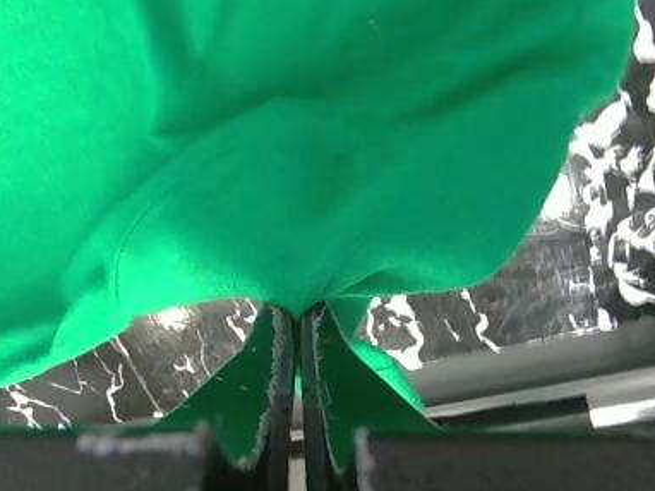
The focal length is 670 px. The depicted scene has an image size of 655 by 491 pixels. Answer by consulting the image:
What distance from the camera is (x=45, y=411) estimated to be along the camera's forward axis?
371mm

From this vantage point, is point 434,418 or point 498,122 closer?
point 434,418

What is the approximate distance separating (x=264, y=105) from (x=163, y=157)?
0.05 m

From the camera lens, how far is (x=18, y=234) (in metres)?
0.31

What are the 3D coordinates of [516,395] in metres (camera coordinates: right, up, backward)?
(0.087, -0.069, -0.315)

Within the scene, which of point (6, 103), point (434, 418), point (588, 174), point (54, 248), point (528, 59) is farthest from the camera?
point (54, 248)

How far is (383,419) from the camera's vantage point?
83 mm

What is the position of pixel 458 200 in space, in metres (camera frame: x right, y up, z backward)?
(0.043, 0.015, -0.222)

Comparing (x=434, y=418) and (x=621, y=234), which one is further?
(x=621, y=234)

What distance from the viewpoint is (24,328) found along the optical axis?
1.066 feet

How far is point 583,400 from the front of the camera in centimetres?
31.0

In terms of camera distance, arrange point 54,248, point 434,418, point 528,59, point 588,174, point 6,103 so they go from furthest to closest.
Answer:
point 54,248
point 6,103
point 588,174
point 528,59
point 434,418

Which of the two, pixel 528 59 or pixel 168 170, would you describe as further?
pixel 168 170

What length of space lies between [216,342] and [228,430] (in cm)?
25.2

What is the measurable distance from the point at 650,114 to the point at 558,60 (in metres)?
0.04

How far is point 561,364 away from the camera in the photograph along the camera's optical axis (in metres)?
0.30

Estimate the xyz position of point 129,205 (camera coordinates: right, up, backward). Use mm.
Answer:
(-83, 17, -277)

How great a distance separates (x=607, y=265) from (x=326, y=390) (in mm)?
213

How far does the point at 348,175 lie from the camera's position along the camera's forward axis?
0.23 metres

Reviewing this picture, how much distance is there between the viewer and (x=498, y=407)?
318 mm

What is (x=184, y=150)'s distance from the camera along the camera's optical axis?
263 mm

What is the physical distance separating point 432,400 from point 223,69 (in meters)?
0.18

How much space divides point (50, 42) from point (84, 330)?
5.17 inches
